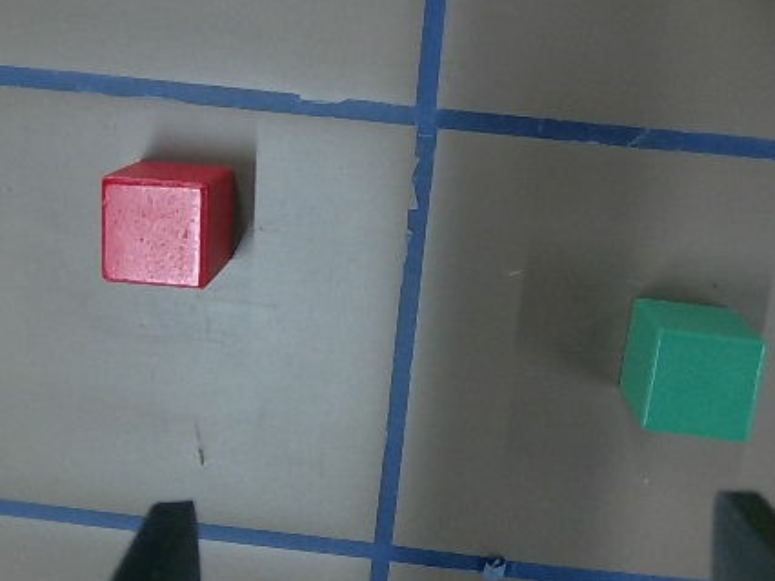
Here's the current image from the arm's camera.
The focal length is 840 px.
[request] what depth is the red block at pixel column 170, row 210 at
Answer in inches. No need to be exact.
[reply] 15 inches
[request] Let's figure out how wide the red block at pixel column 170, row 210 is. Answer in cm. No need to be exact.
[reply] 6 centimeters
